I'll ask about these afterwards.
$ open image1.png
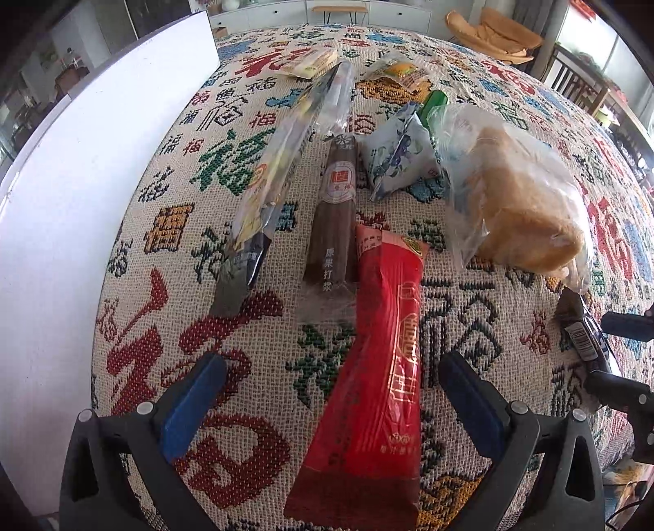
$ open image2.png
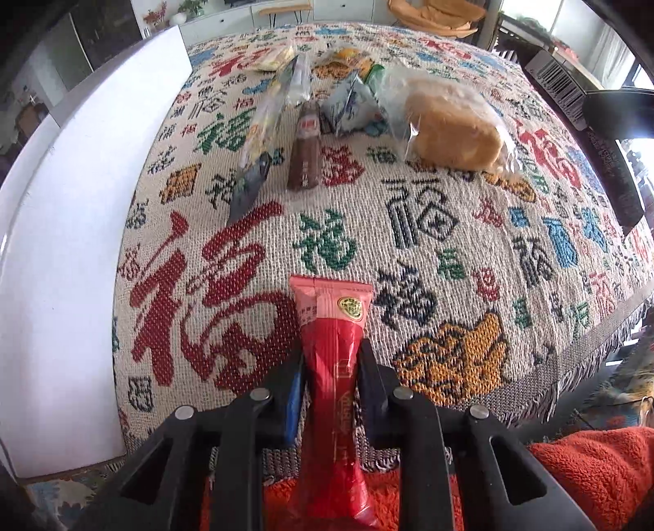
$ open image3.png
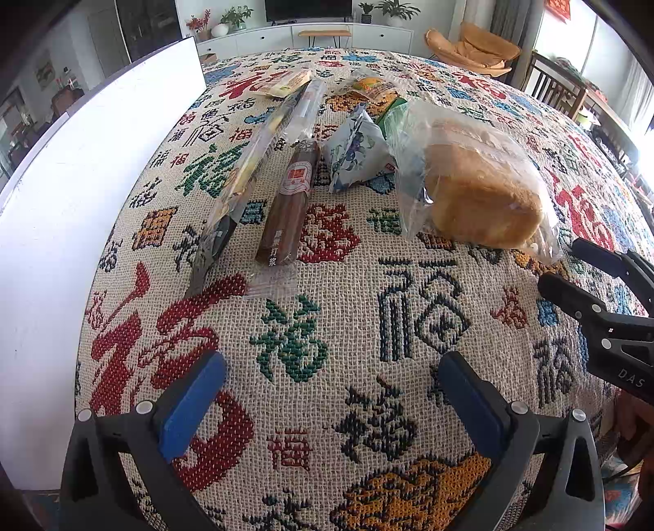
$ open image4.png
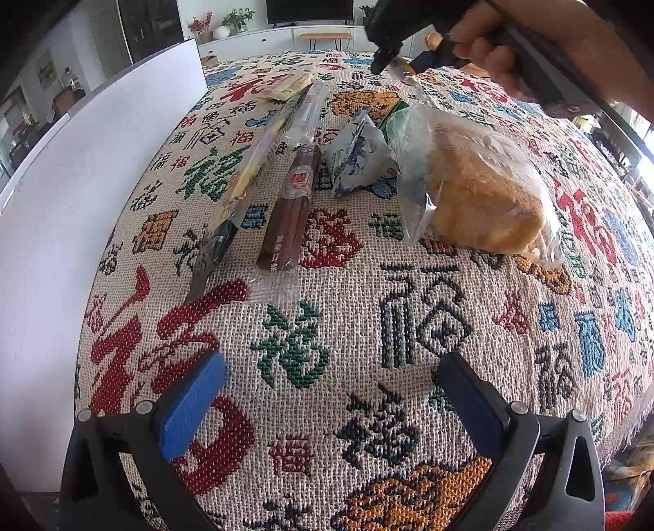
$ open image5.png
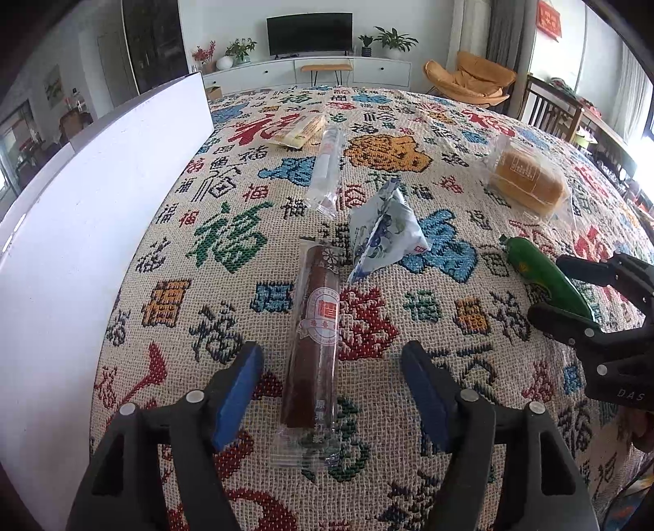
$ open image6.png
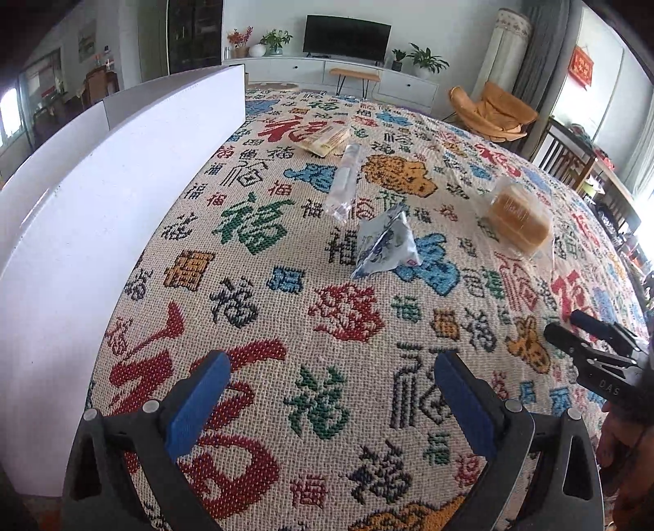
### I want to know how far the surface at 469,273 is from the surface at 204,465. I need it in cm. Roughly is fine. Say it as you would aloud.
Twenty-four centimetres.

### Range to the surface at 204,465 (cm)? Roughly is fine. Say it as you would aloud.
Nine centimetres.

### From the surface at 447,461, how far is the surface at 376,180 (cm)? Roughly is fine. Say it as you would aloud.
Twenty-six centimetres.

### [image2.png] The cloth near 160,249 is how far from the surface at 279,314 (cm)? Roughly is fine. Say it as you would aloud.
Ten centimetres.

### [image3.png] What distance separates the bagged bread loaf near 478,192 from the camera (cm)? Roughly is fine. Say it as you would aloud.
Ten centimetres.

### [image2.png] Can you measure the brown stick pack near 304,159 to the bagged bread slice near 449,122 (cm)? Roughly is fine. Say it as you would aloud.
Ten centimetres.

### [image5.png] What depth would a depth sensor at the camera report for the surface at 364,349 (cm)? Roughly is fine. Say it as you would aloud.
Twelve centimetres.

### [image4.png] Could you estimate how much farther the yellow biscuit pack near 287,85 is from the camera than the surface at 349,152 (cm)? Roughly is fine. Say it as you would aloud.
Nine centimetres.

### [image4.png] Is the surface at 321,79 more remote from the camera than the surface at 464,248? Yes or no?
Yes.

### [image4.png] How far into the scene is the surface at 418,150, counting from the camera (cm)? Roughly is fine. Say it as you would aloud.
Twelve centimetres.

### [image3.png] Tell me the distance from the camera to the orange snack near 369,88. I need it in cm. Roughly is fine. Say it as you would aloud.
Twenty-one centimetres.

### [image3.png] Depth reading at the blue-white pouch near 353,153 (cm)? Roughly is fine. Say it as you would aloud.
Thirteen centimetres.

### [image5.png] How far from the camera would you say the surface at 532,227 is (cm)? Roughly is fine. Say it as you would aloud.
Seventeen centimetres.

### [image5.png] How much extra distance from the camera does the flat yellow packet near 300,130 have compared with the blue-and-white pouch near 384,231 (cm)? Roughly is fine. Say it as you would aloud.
Eleven centimetres.

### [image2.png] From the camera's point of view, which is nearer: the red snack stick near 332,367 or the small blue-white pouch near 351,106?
The red snack stick.

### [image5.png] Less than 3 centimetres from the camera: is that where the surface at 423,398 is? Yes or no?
No.

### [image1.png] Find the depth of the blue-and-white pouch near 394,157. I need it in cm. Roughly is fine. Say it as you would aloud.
Twelve centimetres.

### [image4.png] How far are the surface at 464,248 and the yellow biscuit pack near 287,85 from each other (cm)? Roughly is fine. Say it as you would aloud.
Twenty-five centimetres.

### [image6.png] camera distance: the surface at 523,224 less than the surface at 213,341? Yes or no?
No.

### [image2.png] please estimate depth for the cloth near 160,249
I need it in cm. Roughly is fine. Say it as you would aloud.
Fourteen centimetres.

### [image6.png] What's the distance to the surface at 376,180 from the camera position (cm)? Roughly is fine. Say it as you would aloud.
Twenty-five centimetres.

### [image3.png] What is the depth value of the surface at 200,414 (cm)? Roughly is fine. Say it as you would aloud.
Eight centimetres.

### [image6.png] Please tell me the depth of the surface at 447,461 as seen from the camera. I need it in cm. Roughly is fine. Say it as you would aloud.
Eleven centimetres.

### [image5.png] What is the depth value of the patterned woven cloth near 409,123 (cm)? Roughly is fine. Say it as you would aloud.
Twenty-nine centimetres.

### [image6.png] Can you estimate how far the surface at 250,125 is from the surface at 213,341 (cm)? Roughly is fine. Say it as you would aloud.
Thirty-three centimetres.

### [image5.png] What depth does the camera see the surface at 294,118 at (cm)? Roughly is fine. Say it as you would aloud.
Twenty-nine centimetres.

